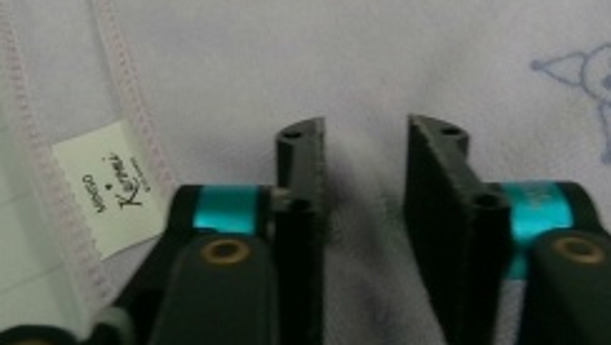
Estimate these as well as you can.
Based on this photo, what's the distance between the white label @ (108,186) and the spot at pixel (56,286)? 2.4 centimeters.
Based on this photo, what's the distance between the spot at pixel (489,166) and the spot at pixel (276,231)? 5.6 centimeters.
Based on this photo, what's the distance between the spot at pixel (136,221) and the spot at pixel (101,183)? 1.3 centimeters.
Based on this photo, what's the distance between the spot at pixel (589,313) and the spot at pixel (51,26)? 14.1 centimeters.
Range to the spot at pixel (56,286)? 11.1 centimeters.
Find how much deeper the spot at pixel (101,183) is than the spot at pixel (276,231) in this image. 4.7 centimeters.
